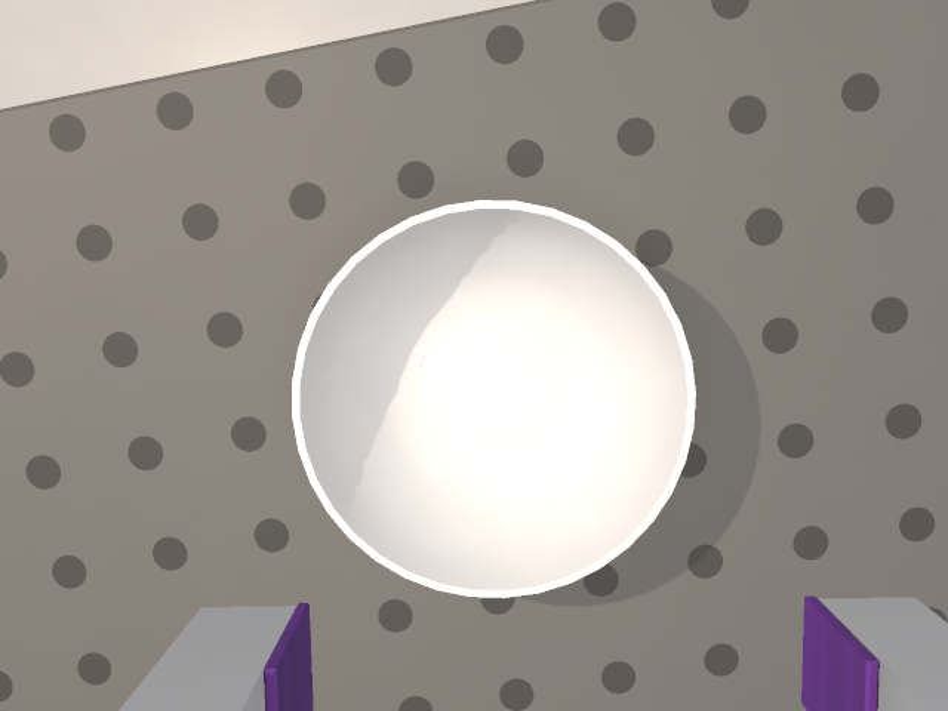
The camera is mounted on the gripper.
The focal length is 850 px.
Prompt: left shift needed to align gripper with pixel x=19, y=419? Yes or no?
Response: yes

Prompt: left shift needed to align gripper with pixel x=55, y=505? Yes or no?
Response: yes

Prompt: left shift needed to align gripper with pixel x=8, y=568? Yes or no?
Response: yes

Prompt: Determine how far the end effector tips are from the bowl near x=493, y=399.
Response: Straight-line range from the fingertips to the bowl: 9.4 inches.

